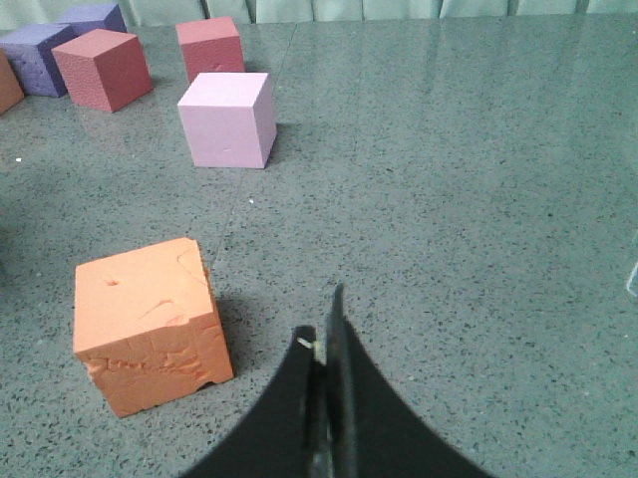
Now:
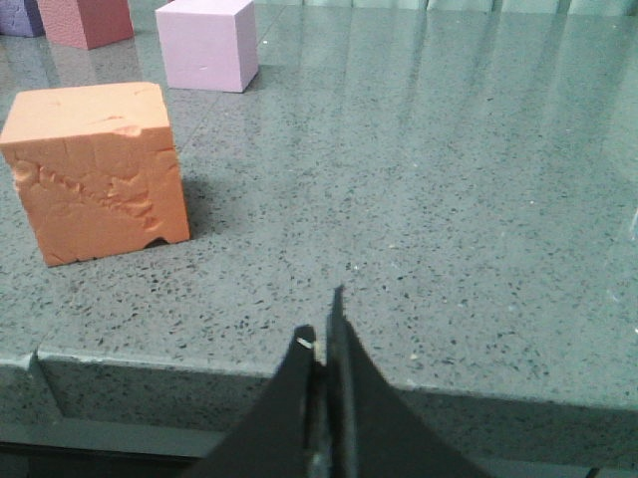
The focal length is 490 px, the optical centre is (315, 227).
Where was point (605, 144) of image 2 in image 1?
[613, 224]
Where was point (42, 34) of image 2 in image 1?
[66, 94]
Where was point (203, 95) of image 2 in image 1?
[228, 174]
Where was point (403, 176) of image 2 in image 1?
[419, 281]
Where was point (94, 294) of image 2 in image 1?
[161, 449]
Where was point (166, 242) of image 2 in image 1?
[214, 383]
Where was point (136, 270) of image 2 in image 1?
[192, 418]
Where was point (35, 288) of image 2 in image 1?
[112, 443]
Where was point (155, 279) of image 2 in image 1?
[209, 429]
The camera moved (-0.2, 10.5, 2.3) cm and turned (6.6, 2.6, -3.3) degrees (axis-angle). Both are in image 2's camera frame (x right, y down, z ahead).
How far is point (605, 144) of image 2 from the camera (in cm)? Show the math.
Same point in image 1: (613, 224)
Lens distortion: small
Corrected for the turn = (613, 224) rotated by (-6.6, -2.6, 3.3) degrees = (584, 296)
Disparity in y = 296 - 144 = 152 px
Pixels from centre = 296 - 227 = 69 px
Depth = (focal length · move down - pixels from centre · move ahead) / disparity = (490 · 10.5 - 69 · 2.3) / 152 = (5145 - 158.7) / 152 = 4986.3 / 152 = 32.8 cm
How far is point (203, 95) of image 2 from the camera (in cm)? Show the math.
Same point in image 1: (228, 174)
Lens distortion: small
Corrected for the turn = (228, 174) rotated by (-6.6, -2.6, 3.3) degrees = (207, 225)
Disparity in y = 225 - 95 = 130 px
Pixels from centre = 225 - 227 = -2 px
Depth = (focal length · move down - pixels from centre · move ahead) / disparity = (490 · 10.5 - (-2) · 2.3) / 130 = (5145 - (-4.6)) / 130 = 5149.6 / 130 = 39.6 cm
